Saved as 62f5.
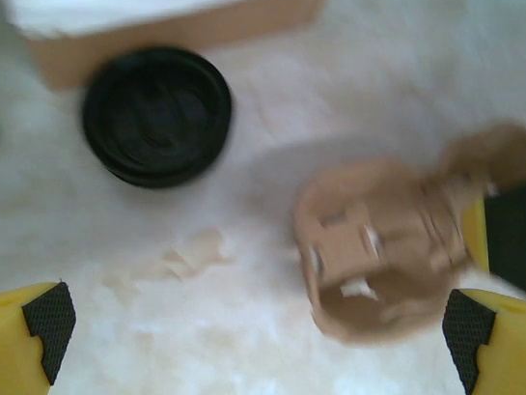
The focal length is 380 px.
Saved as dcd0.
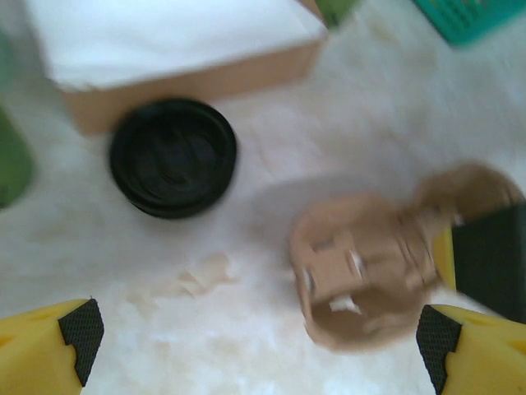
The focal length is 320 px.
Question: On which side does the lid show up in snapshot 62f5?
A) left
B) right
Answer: A)

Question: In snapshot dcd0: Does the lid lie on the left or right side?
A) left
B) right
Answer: A)

